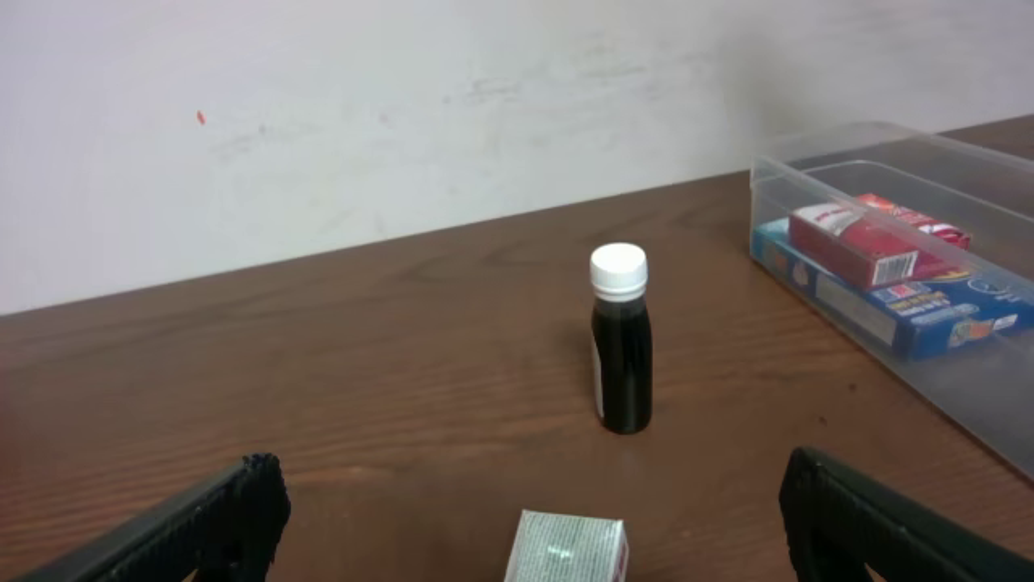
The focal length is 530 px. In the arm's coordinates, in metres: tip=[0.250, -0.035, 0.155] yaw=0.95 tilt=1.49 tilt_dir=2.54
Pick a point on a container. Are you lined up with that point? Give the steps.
Container: pixel (945, 325)
Where the gripper would land if it went straight down: below the image
Offset right in the image: about 0.221 m
Offset up in the image: about 0.173 m
Image right, in the arm's axes = (cos(yaw), sin(yaw)) = (cos(0.95), sin(0.95)) = (0.582, 0.813)
Image up, in the arm's axes = (-sin(yaw), cos(yaw)) = (-0.813, 0.582)
Move = offset right * image right + offset up * image up = 0.221 * (0.582, 0.813) + 0.173 * (-0.813, 0.582) = (-0.012, 0.280) m
New position = tip + move = (0.250, -0.035) + (-0.012, 0.280) = (0.238, 0.245) m
Distance to move = sqrt((-0.012)^2 + 0.280^2) = 0.280 m
Lined up (within 0.02 m)? 0.280 >= 0.02, so no
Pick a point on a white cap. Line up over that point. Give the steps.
White cap: pixel (619, 259)
Where the gripper would land if it went straight down: below the image
Offset right in the image: about 0.045 m
Offset up in the image: about 0.182 m
Image right, in the arm's axes = (cos(yaw), sin(yaw)) = (cos(0.95), sin(0.95)) = (0.582, 0.813)
Image up, in the arm's axes = (-sin(yaw), cos(yaw)) = (-0.813, 0.582)
Move = offset right * image right + offset up * image up = 0.045 * (0.582, 0.813) + 0.182 * (-0.813, 0.582) = (-0.122, 0.143) m
New position = tip + move = (0.250, -0.035) + (-0.122, 0.143) = (0.128, 0.108) m
Distance to move = sqrt((-0.122)^2 + 0.143^2) = 0.188 m
Lined up before the move (within 0.02 m)? 0.188 >= 0.02, so no
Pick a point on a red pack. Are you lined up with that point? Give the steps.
Red pack: pixel (874, 259)
Where the gripper would land if it went straight down: below the image
Offset right in the image: about 0.211 m
Offset up in the image: about 0.228 m
Image right, in the arm's axes = (cos(yaw), sin(yaw)) = (cos(0.95), sin(0.95)) = (0.582, 0.813)
Image up, in the arm's axes = (-sin(yaw), cos(yaw)) = (-0.813, 0.582)
Move = offset right * image right + offset up * image up = 0.211 * (0.582, 0.813) + 0.228 * (-0.813, 0.582) = (-0.063, 0.304) m
New position = tip + move = (0.250, -0.035) + (-0.063, 0.304) = (0.187, 0.269) m
Distance to move = sqrt((-0.063)^2 + 0.304^2) = 0.310 m
Lined up (within 0.02 m)? 0.310 >= 0.02, so no
